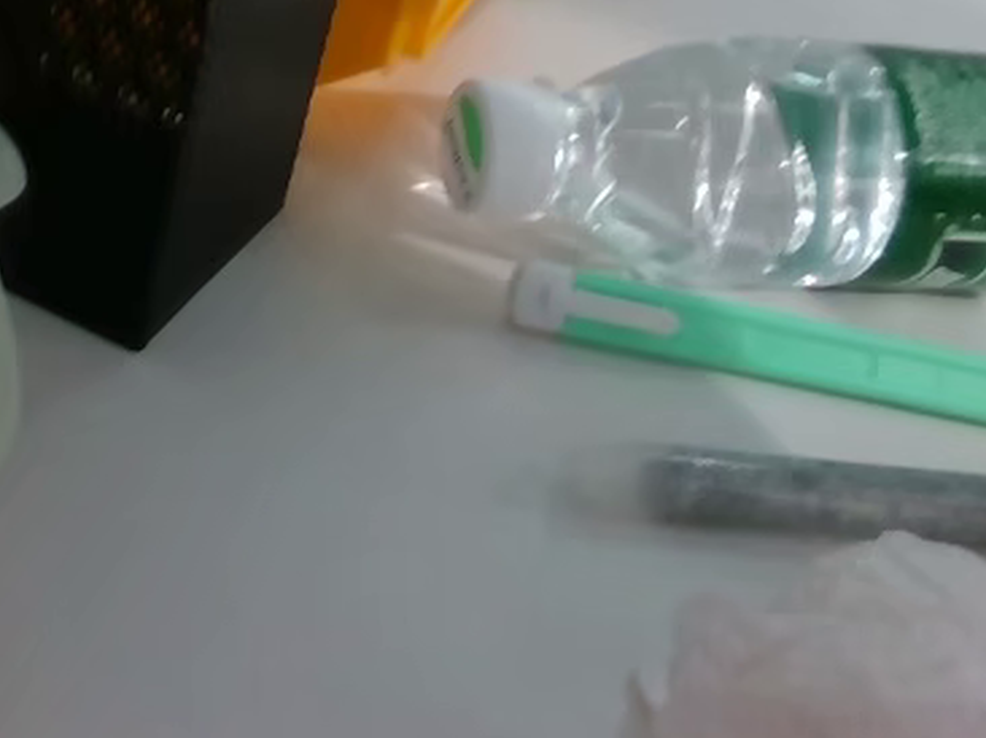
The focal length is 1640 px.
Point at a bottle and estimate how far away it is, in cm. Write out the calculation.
Position in the image: (739, 162)
Edges: (806, 286), (812, 41)
Span in pixels = √((812 - 806)² + (286 - 41)²) = 245 px
Real span ≈ 5.7 cm
Distance = focal length · real span / span in pixels = 1640 · 5.7 / 245 = 38.2 cm
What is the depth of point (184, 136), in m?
0.302
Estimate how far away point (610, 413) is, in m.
0.351
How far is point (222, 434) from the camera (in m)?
0.320
